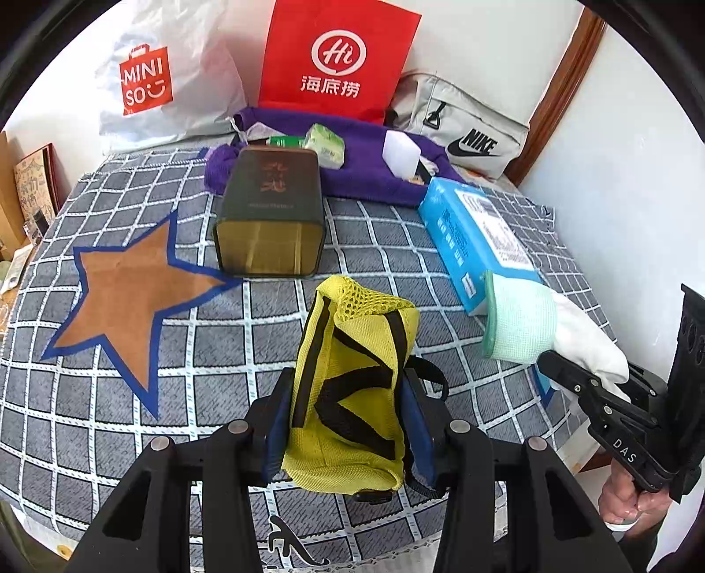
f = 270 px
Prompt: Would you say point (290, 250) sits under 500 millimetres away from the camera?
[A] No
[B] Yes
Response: [B] Yes

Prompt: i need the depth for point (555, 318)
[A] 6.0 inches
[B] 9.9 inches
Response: [A] 6.0 inches

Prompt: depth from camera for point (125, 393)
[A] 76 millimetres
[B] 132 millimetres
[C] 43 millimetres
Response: [B] 132 millimetres

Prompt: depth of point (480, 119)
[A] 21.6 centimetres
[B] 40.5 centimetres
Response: [B] 40.5 centimetres

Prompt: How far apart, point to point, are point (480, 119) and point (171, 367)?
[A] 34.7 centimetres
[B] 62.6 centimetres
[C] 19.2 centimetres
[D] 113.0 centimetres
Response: [B] 62.6 centimetres

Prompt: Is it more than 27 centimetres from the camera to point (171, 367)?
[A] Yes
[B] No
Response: [B] No

